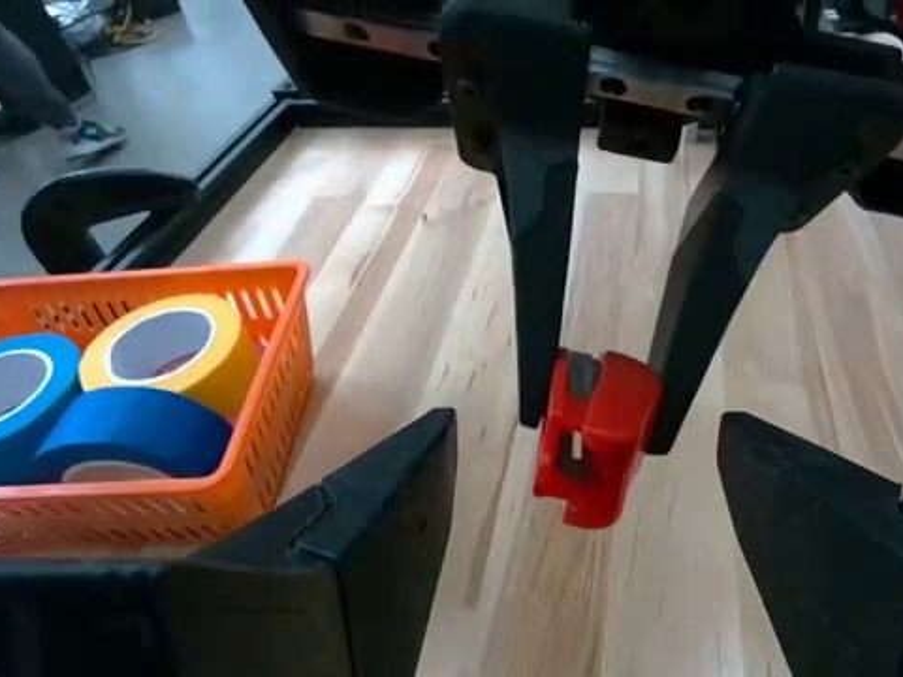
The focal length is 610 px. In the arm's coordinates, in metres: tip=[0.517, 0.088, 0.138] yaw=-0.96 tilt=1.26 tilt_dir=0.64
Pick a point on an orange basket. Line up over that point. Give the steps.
Orange basket: at (40, 518)
Spot straight below the gripper: (593, 450)
Gap right in the image ≈ -0.180 m
Gap up in the image ≈ 0.045 m (measured in the arm's xy plane; from this camera angle, the point appears below the landing spot)
Image right, in the arm's axes = (cos(yaw), sin(yaw)) = (cos(-0.96), sin(-0.96)) = (0.574, -0.819)
Image up, in the arm's axes = (-sin(yaw), cos(yaw)) = (0.819, 0.574)
Move = gap right * image right + gap up * image up = -0.180 * (0.574, -0.819) + 0.045 * (0.819, 0.574) = (-0.066, 0.173) m
Goal = tip + move = (0.517, 0.088) + (-0.066, 0.173) = (0.451, 0.261) m
Distance to move = sqrt((-0.066)^2 + 0.173^2) = 0.185 m
Already lined up (within 0.02 m)? 0.185 >= 0.02, so no
